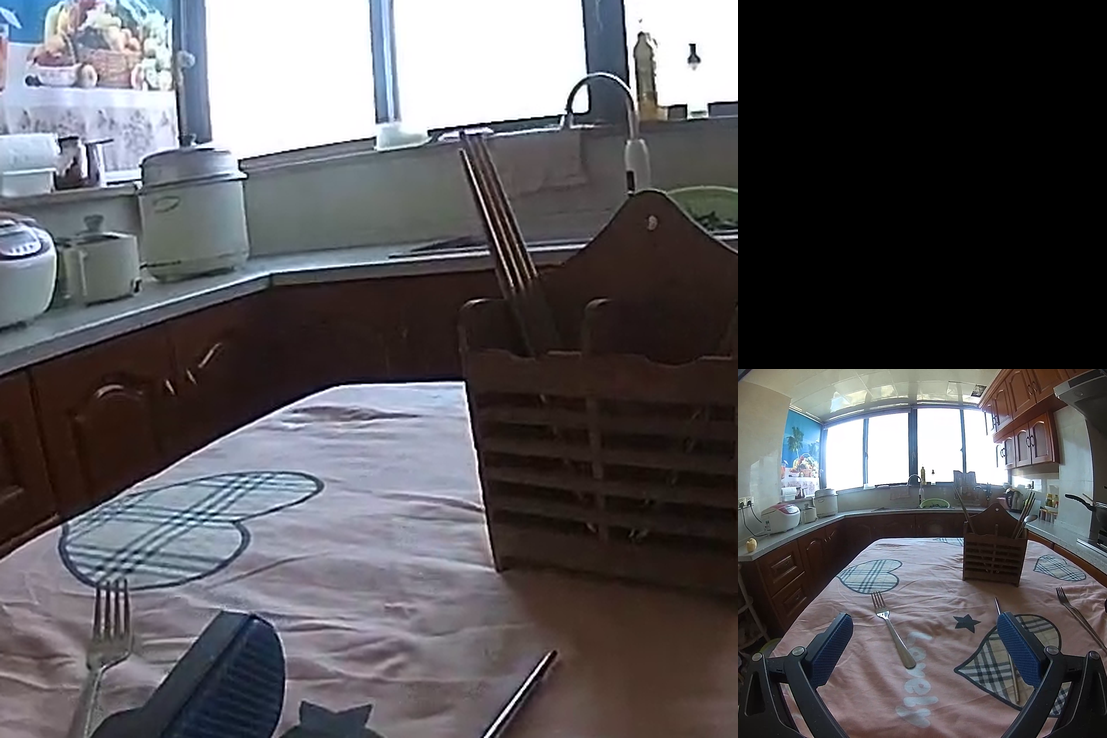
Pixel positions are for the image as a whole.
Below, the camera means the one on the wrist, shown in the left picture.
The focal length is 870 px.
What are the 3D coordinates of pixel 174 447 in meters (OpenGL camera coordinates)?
(-0.378, -0.146, -1.631)

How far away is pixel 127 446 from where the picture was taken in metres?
1.52

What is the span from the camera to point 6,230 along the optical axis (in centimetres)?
148.3

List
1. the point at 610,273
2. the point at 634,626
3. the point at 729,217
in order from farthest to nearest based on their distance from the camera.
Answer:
the point at 729,217
the point at 610,273
the point at 634,626

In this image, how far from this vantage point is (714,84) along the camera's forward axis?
6.651ft

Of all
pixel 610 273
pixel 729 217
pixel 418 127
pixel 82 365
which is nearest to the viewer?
pixel 610 273

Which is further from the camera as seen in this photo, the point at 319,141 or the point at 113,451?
the point at 319,141

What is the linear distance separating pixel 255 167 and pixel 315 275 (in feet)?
2.93

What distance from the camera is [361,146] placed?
2.46 metres

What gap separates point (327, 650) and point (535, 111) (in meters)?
2.18

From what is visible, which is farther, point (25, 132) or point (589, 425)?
point (25, 132)

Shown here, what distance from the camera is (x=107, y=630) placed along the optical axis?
433mm

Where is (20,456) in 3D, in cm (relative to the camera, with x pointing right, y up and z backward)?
(-56.0, -13.2, -129.1)

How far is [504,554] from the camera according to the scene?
44.3 cm

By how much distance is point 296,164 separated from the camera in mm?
2549

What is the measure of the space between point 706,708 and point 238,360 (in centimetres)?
159.6

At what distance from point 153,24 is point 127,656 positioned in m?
2.56

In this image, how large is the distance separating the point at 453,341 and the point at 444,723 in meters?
1.47

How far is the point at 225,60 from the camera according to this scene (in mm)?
2741

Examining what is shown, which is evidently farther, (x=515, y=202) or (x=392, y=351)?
(x=515, y=202)

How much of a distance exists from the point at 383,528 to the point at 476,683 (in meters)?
0.19

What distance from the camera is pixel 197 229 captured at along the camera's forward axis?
2.05 m

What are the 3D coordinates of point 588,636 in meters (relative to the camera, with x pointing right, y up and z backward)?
(0.091, -0.118, -0.359)
